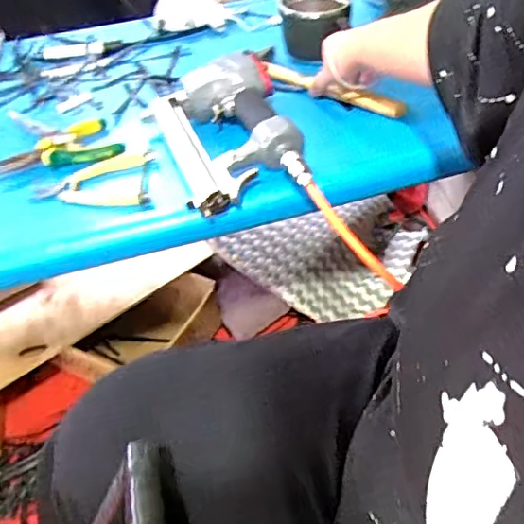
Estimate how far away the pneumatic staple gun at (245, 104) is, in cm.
60.9
